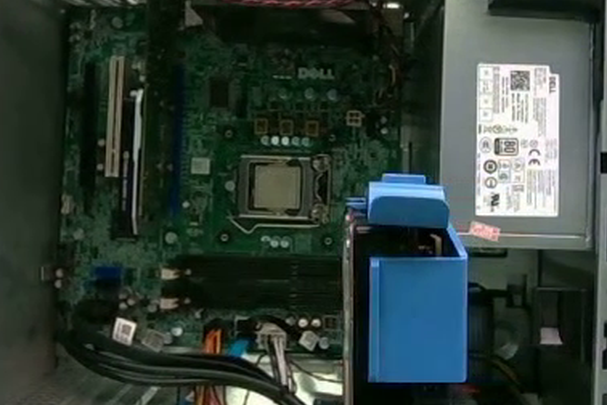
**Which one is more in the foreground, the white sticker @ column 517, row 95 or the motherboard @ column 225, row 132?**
white sticker

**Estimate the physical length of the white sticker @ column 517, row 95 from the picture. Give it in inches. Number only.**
3.0

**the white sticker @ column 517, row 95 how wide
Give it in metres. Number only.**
0.042

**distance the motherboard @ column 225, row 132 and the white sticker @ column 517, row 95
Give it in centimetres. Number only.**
22.3

